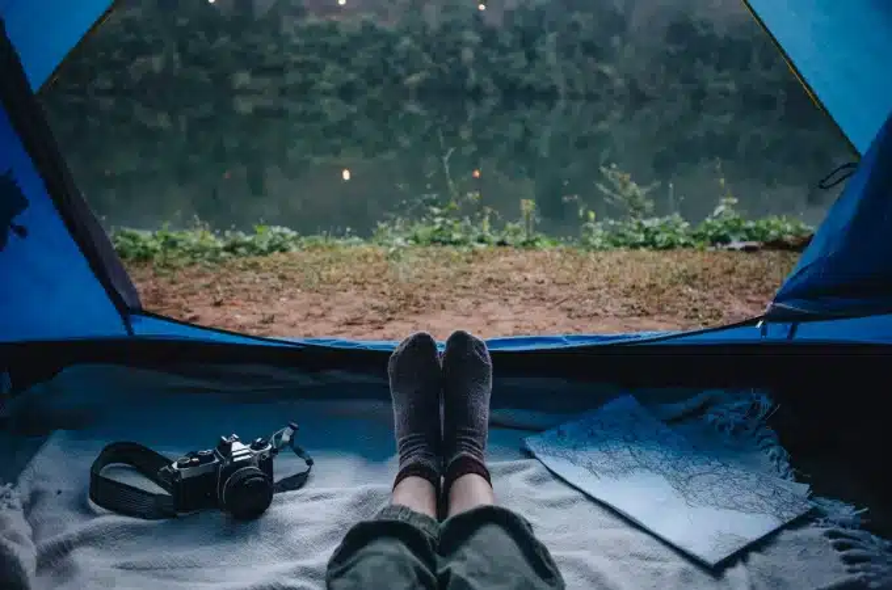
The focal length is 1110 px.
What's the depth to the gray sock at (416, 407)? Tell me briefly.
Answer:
Depth: 1.76 m.
